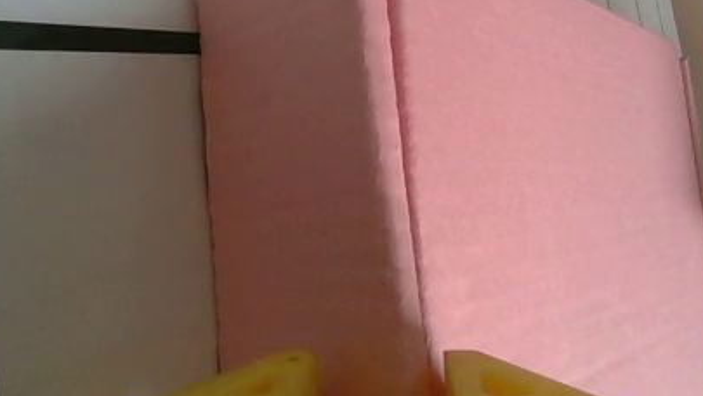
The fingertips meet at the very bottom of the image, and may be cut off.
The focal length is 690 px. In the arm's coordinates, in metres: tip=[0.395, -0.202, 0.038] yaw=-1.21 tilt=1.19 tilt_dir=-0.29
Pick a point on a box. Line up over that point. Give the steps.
Box: at (542, 184)
Spot straight below the gripper: (375, 386)
Error right in the picture ~ 0.035 m
Error up in the picture ~ 0.035 m
Picture right, in the arm's axes = (cos(yaw), sin(yaw)) = (cos(-1.21), sin(-1.21)) = (0.353, -0.936)
Picture up, in the arm's axes = (-sin(yaw), cos(yaw)) = (0.936, 0.353)
Move = error right * picture right + error up * picture up = 0.035 * (0.353, -0.936) + 0.035 * (0.936, 0.353) = (0.045, -0.020) m
Target = tip + move = (0.395, -0.202) + (0.045, -0.020) = (0.440, -0.222) m
Distance to move = sqrt(0.045**2 + (-0.020)**2) = 0.049 m
Already lined up (within 0.02 m)? 0.049 >= 0.02, so no
